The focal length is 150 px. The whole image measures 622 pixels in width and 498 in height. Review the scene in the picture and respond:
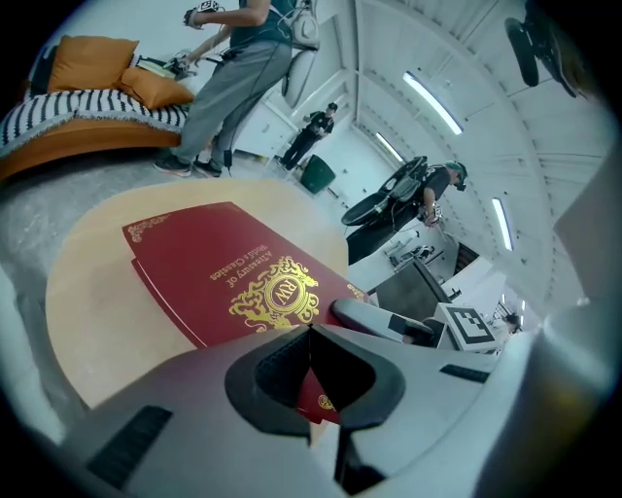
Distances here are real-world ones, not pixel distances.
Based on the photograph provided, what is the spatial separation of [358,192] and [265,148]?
3792 millimetres

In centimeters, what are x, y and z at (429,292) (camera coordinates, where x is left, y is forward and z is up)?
(-103.9, 104.8, -36.3)

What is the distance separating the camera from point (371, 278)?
7.183 ft

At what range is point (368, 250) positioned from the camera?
129.2 cm

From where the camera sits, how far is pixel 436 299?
943 mm

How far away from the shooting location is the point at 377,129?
137.35 inches

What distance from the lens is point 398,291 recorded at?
53.79 inches

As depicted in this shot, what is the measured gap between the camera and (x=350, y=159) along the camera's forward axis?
4437mm

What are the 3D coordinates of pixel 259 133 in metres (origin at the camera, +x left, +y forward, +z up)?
(0.609, 1.466, 1.435)

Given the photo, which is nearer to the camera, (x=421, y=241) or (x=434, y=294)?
(x=434, y=294)

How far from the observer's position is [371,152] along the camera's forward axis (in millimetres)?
4115

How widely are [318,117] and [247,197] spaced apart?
3030mm

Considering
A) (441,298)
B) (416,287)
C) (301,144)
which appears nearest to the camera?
(441,298)

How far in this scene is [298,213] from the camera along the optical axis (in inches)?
21.59

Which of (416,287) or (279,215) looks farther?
(416,287)

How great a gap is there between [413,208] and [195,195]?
1.35m

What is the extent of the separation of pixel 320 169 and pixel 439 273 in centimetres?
512.8
